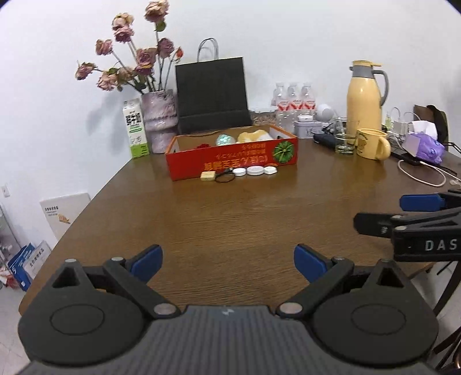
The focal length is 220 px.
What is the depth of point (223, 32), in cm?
69.5
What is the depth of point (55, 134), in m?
0.799
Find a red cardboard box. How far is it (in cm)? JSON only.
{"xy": [186, 160], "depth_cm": 50.0}
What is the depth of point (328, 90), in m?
0.823
